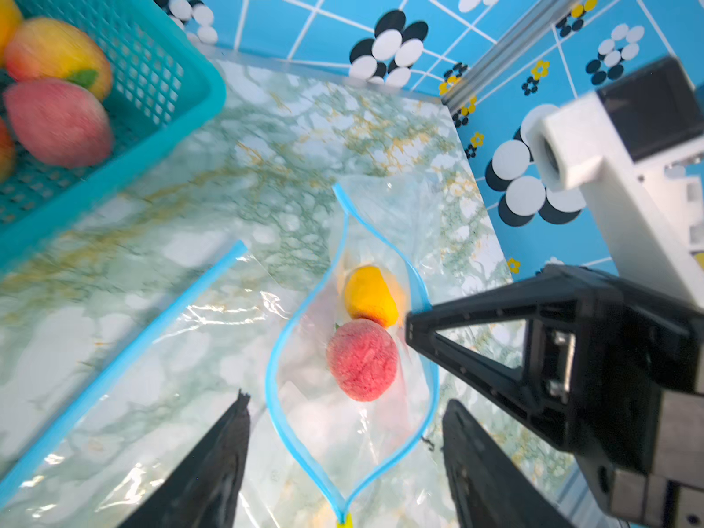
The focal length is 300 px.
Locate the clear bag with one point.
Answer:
(307, 438)

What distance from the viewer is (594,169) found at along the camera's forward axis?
5.12 inches

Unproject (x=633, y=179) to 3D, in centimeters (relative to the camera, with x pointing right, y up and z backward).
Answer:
(11.2, 3.2, -12.1)

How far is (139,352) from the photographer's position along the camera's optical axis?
256 millimetres

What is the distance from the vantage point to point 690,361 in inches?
3.74

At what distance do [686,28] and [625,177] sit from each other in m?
0.550

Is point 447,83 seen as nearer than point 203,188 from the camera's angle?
No

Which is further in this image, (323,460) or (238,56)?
(238,56)

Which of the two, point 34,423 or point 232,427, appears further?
point 34,423

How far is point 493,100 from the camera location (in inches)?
25.13

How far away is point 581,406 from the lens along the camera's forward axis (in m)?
0.121

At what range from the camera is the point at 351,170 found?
0.459 m

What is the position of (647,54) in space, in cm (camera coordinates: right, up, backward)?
(45.2, 30.1, -45.3)

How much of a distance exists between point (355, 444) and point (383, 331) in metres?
0.163

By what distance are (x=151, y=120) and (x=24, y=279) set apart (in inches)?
6.88

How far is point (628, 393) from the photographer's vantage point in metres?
0.110

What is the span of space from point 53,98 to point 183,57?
0.101 m

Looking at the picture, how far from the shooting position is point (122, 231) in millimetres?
273

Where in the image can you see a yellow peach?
(368, 294)
